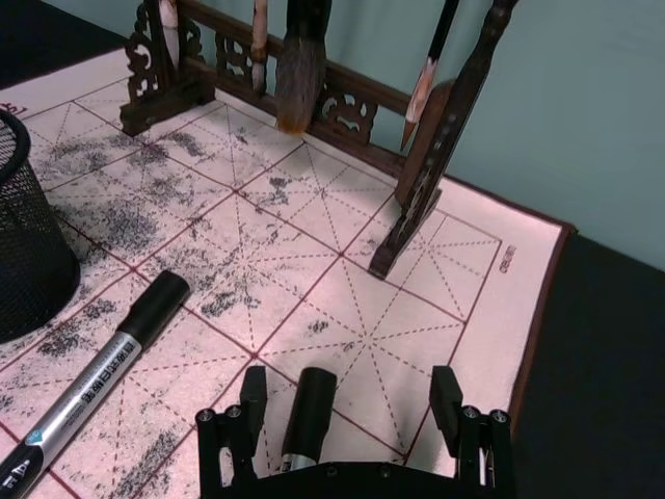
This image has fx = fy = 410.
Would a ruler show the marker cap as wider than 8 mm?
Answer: Yes
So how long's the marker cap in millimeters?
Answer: 43 mm
